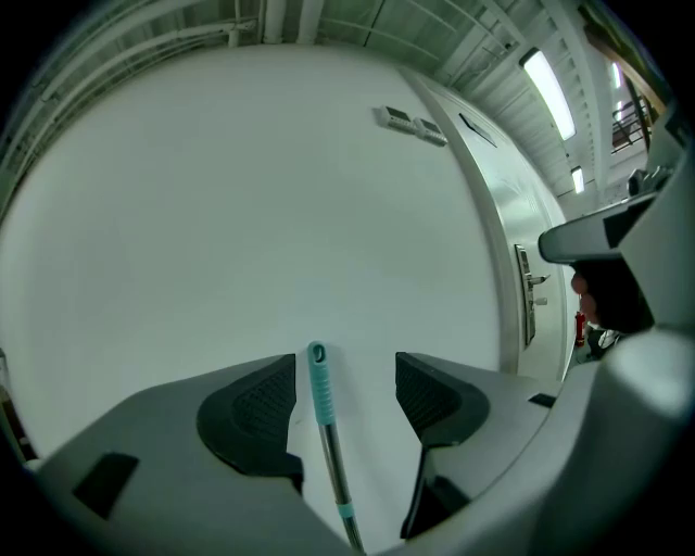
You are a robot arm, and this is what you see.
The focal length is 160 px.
Question: What is the distance between the camera and point (391,231)? A rough figure will do. Answer in a sentence.
Answer: From the viewpoint of this photo, point (391,231) is 253 mm away.

Question: Along the camera's optical axis, how much farther is point (480,304) than point (378,299)? A rough figure will do. Answer in a sentence.
Answer: The offset in depth of point (480,304) relative to point (378,299) is 64 mm.

Question: What's the distance to point (472,287) from the camera position? A rough figure will do. Answer in a sentence.
Answer: From the lens, point (472,287) is about 291 mm away.

